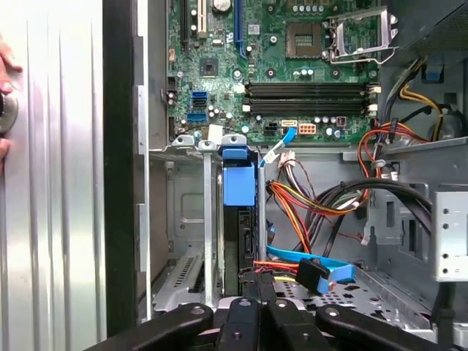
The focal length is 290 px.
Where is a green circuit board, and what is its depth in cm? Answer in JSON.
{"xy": [212, 65], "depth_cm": 33.6}
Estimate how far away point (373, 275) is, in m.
0.329
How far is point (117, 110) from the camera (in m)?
0.181
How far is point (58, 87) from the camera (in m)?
0.353
